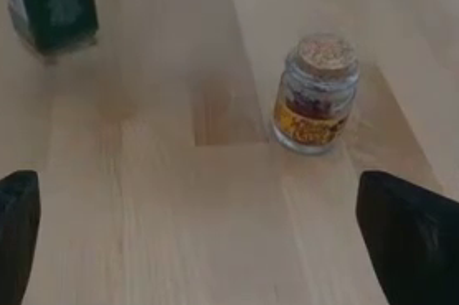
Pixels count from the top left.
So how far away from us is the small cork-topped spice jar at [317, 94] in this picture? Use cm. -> 27.3 cm
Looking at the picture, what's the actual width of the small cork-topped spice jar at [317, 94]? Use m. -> 0.040 m
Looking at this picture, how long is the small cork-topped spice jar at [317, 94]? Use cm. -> 6.5 cm
